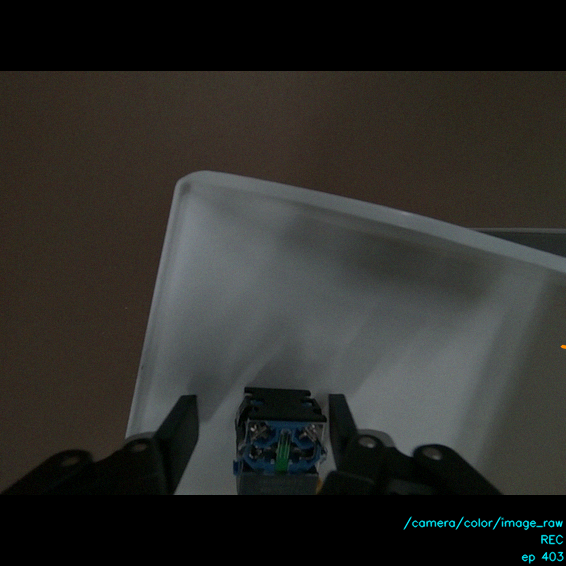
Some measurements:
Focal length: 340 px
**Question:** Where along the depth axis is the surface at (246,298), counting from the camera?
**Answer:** ~15 cm

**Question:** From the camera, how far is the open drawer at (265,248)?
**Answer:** ~15 cm

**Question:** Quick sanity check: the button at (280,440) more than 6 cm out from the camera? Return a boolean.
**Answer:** True

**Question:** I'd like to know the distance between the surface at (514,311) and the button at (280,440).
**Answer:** ~13 cm

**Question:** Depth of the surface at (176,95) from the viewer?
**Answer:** ~32 cm

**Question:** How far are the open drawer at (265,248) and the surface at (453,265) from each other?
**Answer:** ~9 cm

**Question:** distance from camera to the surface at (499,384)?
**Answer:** ~18 cm

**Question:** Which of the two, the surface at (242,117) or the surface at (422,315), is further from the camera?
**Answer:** The surface at (242,117)

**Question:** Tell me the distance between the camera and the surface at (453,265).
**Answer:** ~16 cm

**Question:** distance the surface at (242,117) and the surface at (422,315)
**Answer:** ~27 cm

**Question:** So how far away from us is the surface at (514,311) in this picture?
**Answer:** ~17 cm

